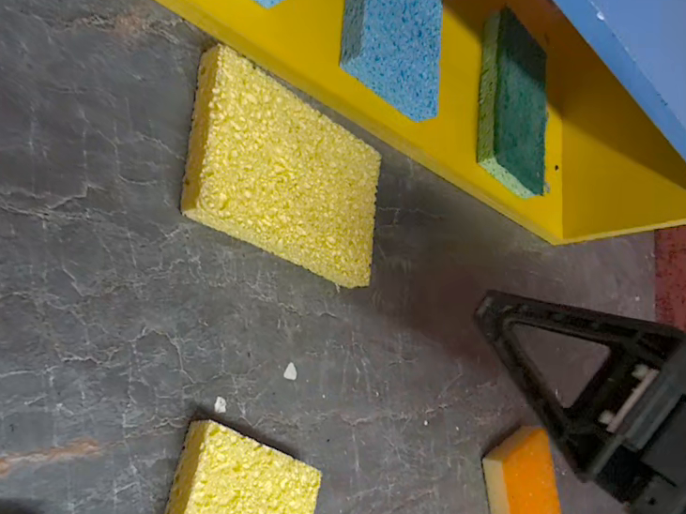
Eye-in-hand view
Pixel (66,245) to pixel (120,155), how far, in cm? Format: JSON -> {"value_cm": 4.5}
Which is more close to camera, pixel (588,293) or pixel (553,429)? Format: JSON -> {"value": "pixel (553,429)"}
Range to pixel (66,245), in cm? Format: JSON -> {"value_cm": 23.9}
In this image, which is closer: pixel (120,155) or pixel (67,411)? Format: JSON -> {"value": "pixel (67,411)"}
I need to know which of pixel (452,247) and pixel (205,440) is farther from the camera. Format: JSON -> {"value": "pixel (452,247)"}
